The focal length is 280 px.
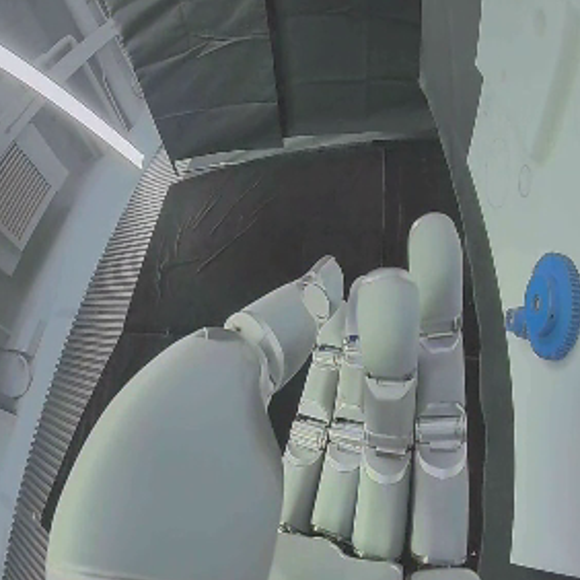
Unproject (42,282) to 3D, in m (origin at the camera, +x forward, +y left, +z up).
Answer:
(1.470, 1.687, 0.141)

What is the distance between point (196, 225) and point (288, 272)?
1.798ft

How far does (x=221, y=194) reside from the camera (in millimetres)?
1299

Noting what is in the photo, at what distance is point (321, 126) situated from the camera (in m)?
1.250

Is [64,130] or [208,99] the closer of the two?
[208,99]

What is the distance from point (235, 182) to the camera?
4.297 ft

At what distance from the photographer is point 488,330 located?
0.914ft

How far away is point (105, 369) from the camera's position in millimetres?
1004

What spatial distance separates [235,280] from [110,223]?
1151 millimetres

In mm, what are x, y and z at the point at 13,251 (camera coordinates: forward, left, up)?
(1349, 1860, 340)

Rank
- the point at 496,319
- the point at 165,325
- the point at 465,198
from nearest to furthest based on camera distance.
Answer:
1. the point at 496,319
2. the point at 465,198
3. the point at 165,325

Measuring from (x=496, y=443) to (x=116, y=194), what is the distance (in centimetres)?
218.0

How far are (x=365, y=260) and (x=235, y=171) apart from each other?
0.785 m

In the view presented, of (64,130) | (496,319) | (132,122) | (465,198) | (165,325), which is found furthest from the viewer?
(132,122)

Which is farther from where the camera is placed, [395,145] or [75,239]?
[75,239]

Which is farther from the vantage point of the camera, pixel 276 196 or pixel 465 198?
pixel 276 196

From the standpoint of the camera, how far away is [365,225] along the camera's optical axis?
0.964m

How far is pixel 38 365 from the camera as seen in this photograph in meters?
1.177

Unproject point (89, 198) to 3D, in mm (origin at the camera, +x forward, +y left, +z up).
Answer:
(1838, 1526, 659)

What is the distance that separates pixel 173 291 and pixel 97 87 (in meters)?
2.354

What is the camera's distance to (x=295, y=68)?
110.7 centimetres

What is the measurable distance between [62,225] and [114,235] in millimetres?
710

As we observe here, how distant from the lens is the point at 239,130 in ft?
4.222
